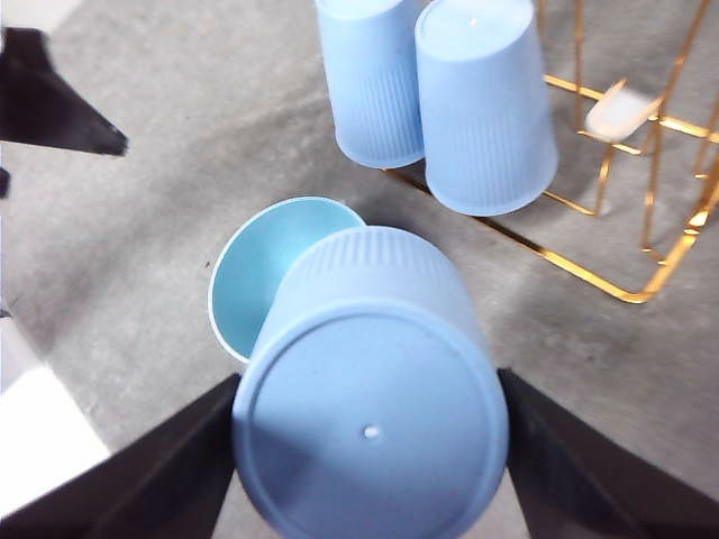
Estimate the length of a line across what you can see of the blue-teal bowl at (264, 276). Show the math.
Actual span: about 11.2 cm
Opposite edges: (213, 329), (324, 198)
Span in pixels = sqrt((324 - 213)^2 + (329 - 198)^2) = 172 px
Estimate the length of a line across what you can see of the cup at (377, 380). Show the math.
Actual span: about 4.9 cm
Opposite edges: (242, 380), (498, 380)
Span in pixels = 498 - 242 = 256 px
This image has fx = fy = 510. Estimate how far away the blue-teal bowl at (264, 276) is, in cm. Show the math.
Distance = focal length * actual span / span in pixels = 510 * 11.2 / 172 = 33.2 cm
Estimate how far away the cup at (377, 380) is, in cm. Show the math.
Distance = focal length * actual span / span in pixels = 510 * 4.9 / 256 = 9.8 cm
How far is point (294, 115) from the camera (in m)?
0.47
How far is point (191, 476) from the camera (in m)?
0.09
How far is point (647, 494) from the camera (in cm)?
7.2
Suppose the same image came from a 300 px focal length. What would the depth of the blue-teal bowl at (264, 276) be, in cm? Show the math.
Distance = focal length * actual span / span in pixels = 300 * 11.2 / 172 = 19.5 cm
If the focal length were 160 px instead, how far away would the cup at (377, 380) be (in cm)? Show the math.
Distance = focal length * actual span / span in pixels = 160 * 4.9 / 256 = 3.1 cm
